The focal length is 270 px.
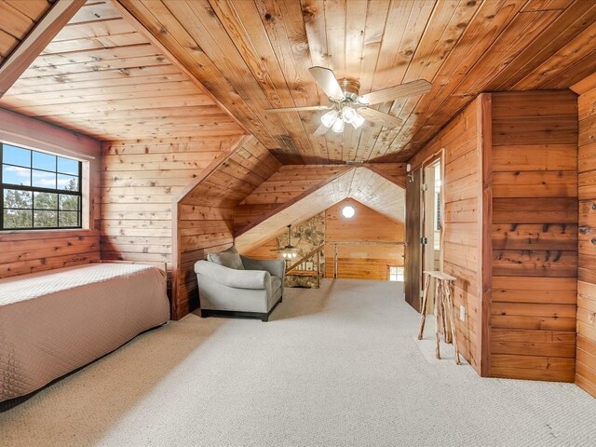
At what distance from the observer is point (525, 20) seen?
1.25m

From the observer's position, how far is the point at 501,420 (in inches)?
63.3

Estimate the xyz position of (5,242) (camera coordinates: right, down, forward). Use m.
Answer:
(-2.62, 0.17, 2.40)

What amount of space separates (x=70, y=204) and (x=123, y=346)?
1.83m

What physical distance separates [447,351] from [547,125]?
2.00 m

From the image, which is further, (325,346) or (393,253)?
(393,253)

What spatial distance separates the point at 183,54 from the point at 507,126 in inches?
91.0

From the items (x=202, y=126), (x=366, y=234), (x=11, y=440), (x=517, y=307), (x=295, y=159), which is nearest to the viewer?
(x=11, y=440)

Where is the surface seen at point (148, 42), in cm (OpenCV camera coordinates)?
(-89, -108, 160)

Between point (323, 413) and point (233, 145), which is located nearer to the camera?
point (323, 413)

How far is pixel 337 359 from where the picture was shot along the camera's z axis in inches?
91.0

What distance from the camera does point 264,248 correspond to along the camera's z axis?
7.89 meters

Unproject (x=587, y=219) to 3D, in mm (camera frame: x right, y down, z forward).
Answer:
(2011, -29, 1865)

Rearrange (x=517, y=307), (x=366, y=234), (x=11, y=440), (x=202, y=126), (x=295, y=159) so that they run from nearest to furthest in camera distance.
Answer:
(x=11, y=440) < (x=517, y=307) < (x=202, y=126) < (x=295, y=159) < (x=366, y=234)

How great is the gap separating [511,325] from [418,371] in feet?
2.55

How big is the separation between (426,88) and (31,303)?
284 cm

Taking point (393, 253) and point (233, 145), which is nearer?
point (233, 145)

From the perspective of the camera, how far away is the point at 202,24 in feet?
4.33

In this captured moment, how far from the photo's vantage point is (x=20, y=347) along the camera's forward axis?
171 cm

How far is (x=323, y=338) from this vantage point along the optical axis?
2.75 m

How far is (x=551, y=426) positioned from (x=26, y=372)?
3.23 meters

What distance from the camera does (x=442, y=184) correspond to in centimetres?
278

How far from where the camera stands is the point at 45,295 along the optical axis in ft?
6.24
